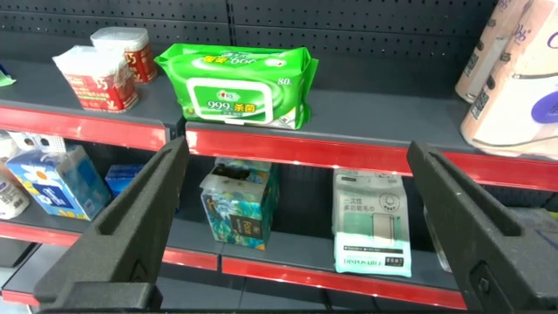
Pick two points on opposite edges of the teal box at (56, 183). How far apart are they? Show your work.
Real size ≈ 16.2 cm
Opposite edges: (37, 200), (87, 157)
Size in the image = √((87 − 37)² + (200 − 157)²) = 66 px
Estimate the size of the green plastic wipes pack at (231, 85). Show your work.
Real size ≈ 17.9 cm
Opposite edges: (173, 84), (309, 88)
Size in the image = √((309 − 173)² + (88 − 84)²) = 136 px
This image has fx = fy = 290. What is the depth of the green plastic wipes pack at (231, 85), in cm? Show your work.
Distance = focal length × real size / size in the image = 290 × 17.9 / 136 = 38.2 cm
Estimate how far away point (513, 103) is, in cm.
34.3
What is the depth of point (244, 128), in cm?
41.2
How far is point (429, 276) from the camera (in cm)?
68.2
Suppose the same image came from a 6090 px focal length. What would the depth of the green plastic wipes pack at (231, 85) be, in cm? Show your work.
Distance = focal length × real size / size in the image = 6090 × 17.9 / 136 = 801.6 cm
